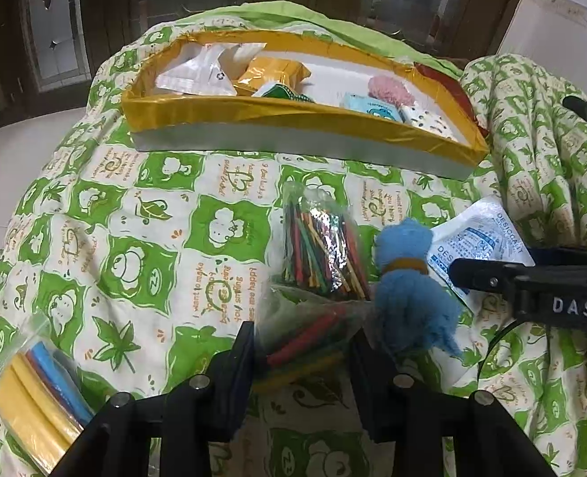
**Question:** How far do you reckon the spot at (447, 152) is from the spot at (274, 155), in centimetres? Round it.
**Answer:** 14

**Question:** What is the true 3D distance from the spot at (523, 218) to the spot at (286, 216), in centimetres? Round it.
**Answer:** 20

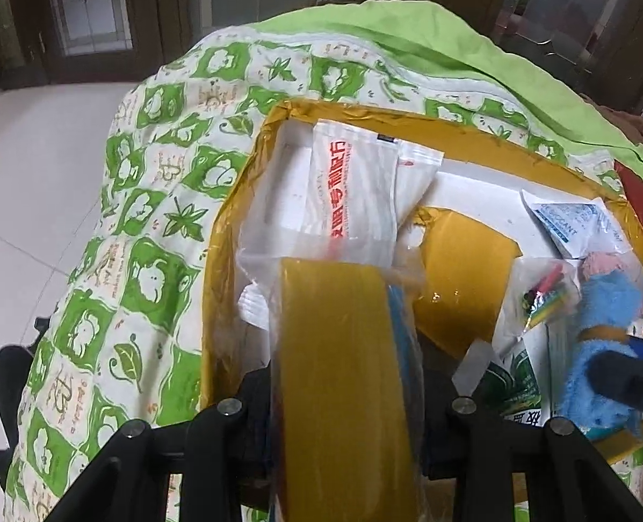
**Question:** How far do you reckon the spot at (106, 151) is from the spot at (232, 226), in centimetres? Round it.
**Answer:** 22

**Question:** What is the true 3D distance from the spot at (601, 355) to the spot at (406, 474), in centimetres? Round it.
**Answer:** 10

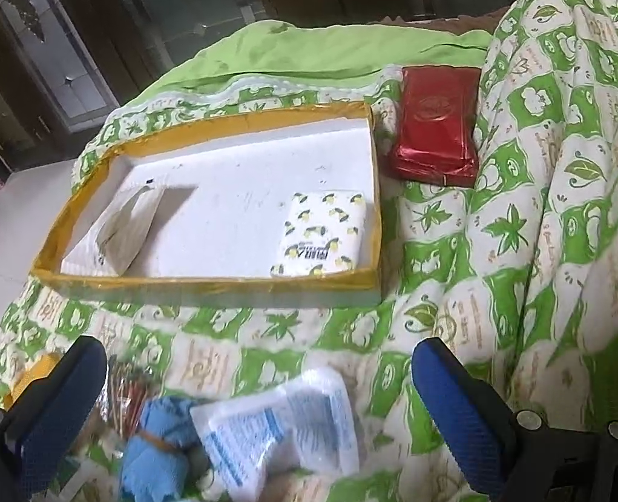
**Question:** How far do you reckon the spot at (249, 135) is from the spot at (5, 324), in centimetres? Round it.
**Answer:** 34

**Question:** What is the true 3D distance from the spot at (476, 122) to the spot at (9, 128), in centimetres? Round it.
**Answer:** 257

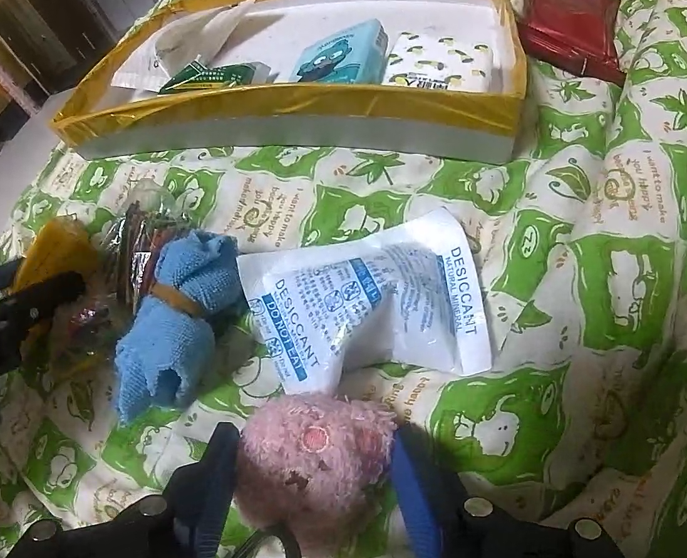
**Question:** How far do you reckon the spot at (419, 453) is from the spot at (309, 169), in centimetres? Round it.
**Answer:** 14

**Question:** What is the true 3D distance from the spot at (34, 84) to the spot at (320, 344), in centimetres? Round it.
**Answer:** 289

